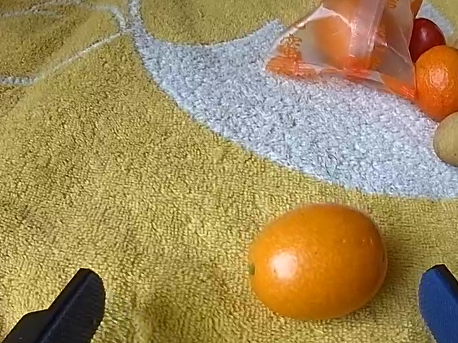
Does the large orange at pixel x=319, y=262 have to move farther from or closer to the camera to get to the orange-printed bag at pixel x=357, y=36?
Farther.
Please say whether the large orange at pixel x=319, y=262 is too wide for gripper fingers that open to 0.8 inches.
Yes.
If the yellow towel at pixel x=107, y=122 were picked up and set down at the large orange at pixel x=319, y=262, which way would it have moved across the image: left or right?
Right.
